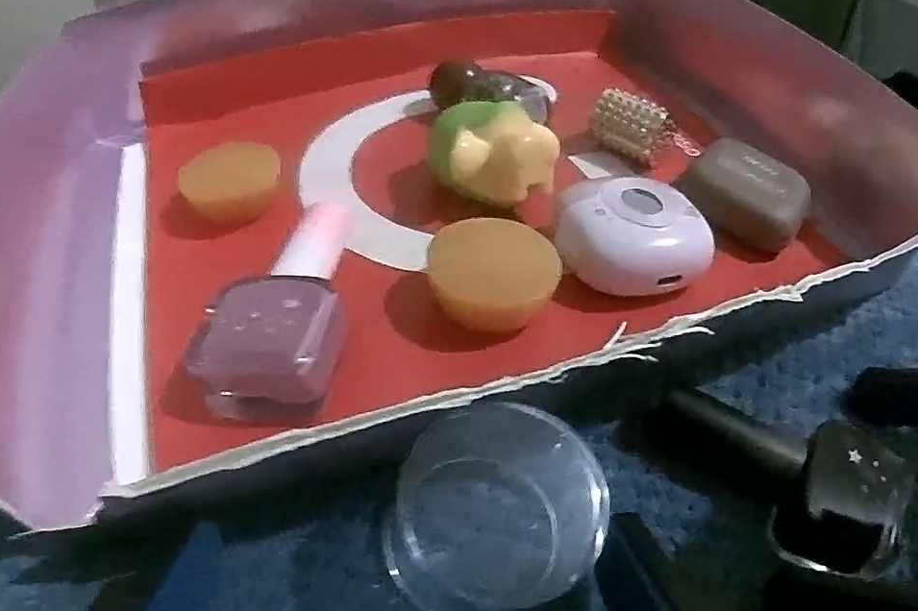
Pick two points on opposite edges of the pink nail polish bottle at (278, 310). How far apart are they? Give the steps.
Physical size ≈ 3.5 cm
Edge pixels: (209, 307), (343, 313)
Apparent size = √((343 - 209)² + (313 - 307)²) = 134 px
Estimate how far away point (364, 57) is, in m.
0.26
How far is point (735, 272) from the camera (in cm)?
18.4
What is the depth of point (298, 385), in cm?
13.7
